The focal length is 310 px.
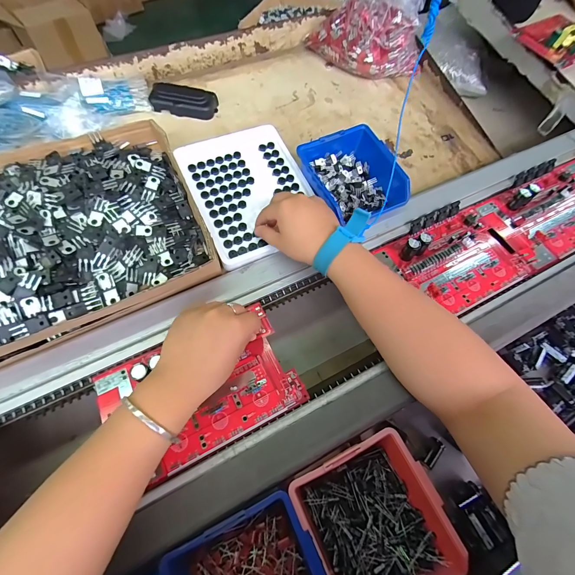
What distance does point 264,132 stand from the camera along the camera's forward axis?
0.477 meters

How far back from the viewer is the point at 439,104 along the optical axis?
57.3 centimetres

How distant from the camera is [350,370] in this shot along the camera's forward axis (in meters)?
0.432

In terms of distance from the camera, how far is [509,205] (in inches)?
18.24

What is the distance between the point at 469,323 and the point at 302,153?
0.304m

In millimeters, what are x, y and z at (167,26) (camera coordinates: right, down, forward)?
(-793, -1727, 2043)

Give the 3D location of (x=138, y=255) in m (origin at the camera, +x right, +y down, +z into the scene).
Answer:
(-0.165, -0.036, 0.342)

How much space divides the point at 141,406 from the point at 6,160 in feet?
1.137

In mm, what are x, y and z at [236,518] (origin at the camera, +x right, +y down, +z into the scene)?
(-44, 199, 267)

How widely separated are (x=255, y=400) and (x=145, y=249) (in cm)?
20.9

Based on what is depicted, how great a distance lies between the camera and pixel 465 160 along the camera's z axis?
0.537 meters

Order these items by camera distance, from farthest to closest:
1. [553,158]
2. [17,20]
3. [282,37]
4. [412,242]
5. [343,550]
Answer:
[17,20], [282,37], [553,158], [412,242], [343,550]

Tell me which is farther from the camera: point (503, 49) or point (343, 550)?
point (503, 49)

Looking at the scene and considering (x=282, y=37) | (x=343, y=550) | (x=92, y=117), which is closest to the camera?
(x=343, y=550)

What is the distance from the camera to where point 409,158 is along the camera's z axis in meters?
0.519

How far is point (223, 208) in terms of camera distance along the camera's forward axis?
424mm

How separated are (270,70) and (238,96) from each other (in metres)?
0.096

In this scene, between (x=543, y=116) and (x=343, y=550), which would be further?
(x=543, y=116)

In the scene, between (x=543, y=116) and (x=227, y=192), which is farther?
(x=543, y=116)

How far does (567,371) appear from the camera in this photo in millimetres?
385

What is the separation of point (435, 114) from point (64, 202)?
0.605m

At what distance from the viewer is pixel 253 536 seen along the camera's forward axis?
0.286m

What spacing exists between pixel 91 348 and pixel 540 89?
887mm
